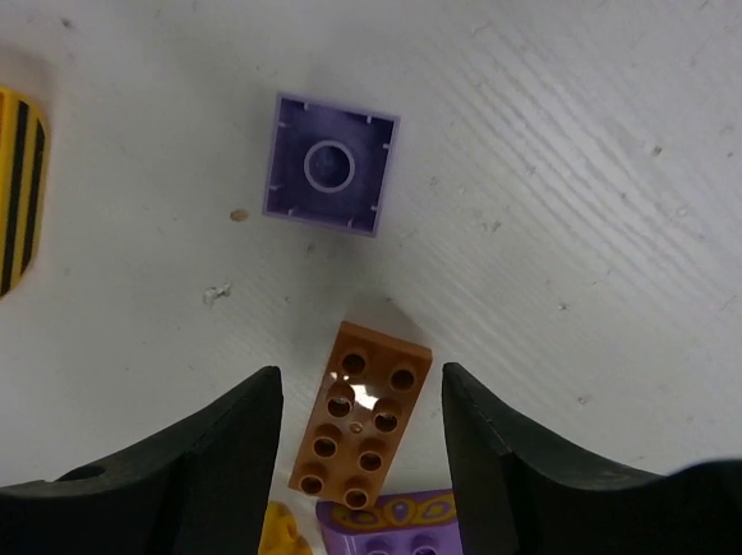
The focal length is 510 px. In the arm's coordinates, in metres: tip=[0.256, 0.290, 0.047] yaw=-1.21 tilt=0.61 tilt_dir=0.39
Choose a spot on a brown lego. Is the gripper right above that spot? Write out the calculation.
Brown lego: at (374, 375)
Going straight down, the gripper lands at: (363, 364)
Offset right in the image ≈ 0.004 m
Offset up in the image ≈ -0.005 m
Image right, in the arm's axes = (cos(yaw), sin(yaw)) = (cos(-1.21), sin(-1.21)) = (0.353, -0.936)
Image up, in the arm's axes = (-sin(yaw), cos(yaw)) = (0.936, 0.353)
Move = offset right · image right + offset up · image up = 0.004 · (0.353, -0.936) + (-0.005) · (0.936, 0.353) = (-0.003, -0.006) m
Goal = tip + move = (0.256, 0.290) + (-0.003, -0.006) = (0.253, 0.284) m
Length of the move = √((-0.003)² + (-0.006)²) = 0.007 m
Lined up (within 0.02 m)? 0.007 < 0.02, so yes
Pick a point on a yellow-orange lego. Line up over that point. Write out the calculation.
Yellow-orange lego: at (7, 126)
Going straight down, the gripper lands at: (363, 364)
Offset right in the image ≈ -0.093 m
Offset up in the image ≈ 0.071 m
Image right, in the arm's axes = (cos(yaw), sin(yaw)) = (cos(-1.21), sin(-1.21)) = (0.353, -0.936)
Image up, in the arm's axes = (-sin(yaw), cos(yaw)) = (0.936, 0.353)
Move = offset right · image right + offset up · image up = -0.093 · (0.353, -0.936) + 0.071 · (0.936, 0.353) = (0.034, 0.112) m
Goal = tip + move = (0.256, 0.290) + (0.034, 0.112) = (0.290, 0.402) m
Length of the move = √(0.034² + 0.112²) = 0.117 m
Lined up before moving (within 0.02 m)? 0.117 ≥ 0.02, so no
